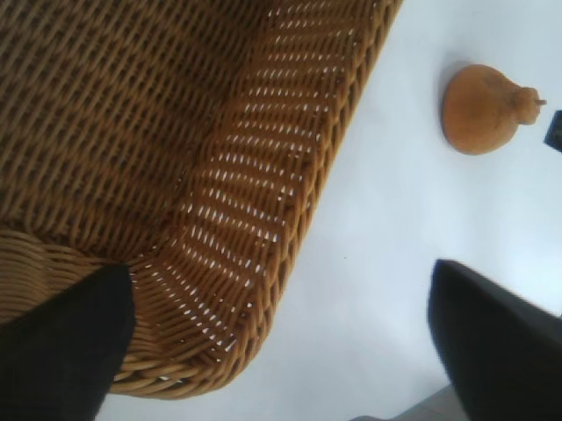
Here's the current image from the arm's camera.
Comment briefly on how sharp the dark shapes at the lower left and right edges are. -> Blurry and out of focus
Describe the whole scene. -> A large brown woven basket, apparently empty, fills much of the left side of the view. A small orange-brown object shaped like a fruit with a narrow knobbed end lies outside it on a pale surface. Dark, blurred shapes, likely the gripper's fingers, come in from the lower left and right.
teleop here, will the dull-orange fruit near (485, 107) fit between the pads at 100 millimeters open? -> Yes.
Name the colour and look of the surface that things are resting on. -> A plain, whitish-grey flat surface
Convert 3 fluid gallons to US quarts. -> Three US gallons equal 12 US quarts.
